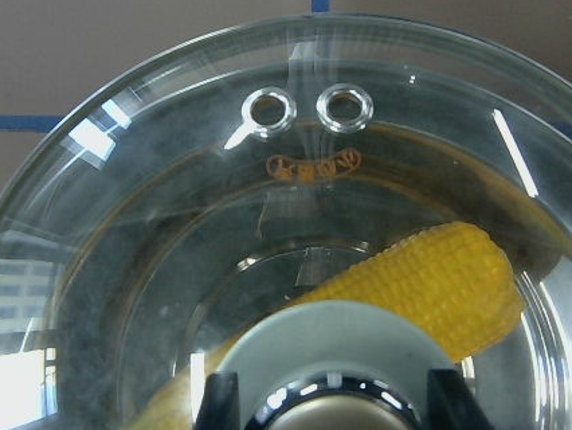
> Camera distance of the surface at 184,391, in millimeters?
252
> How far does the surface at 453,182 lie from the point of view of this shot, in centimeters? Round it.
25
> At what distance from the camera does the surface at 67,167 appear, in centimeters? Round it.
22
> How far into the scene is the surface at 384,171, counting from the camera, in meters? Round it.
0.25
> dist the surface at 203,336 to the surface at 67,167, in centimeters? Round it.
10
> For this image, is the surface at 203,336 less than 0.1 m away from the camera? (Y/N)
N
